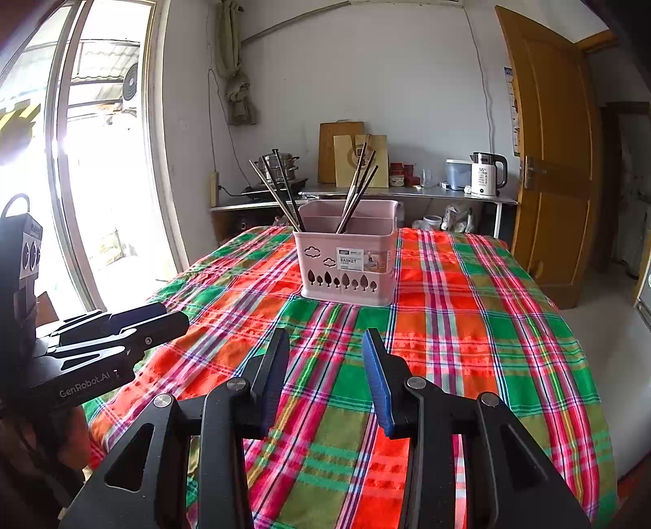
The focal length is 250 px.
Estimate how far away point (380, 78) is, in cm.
128.0
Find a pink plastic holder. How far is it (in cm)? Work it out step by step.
Location: (351, 267)
Endpoints: (297, 251), (395, 253)
Apparent span = sqrt((395 - 297)^2 + (253 - 251)^2) = 98 px
Physical span ≈ 14.5 cm
Depth = focal length * physical span / apparent span = 250 * 14.5 / 98 = 37.0 cm
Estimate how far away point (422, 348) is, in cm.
27.4
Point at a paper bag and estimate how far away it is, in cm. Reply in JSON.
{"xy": [346, 153], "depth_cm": 133.0}
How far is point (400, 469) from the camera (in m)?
0.150
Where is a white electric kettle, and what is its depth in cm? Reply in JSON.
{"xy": [484, 184], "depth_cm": 102.3}
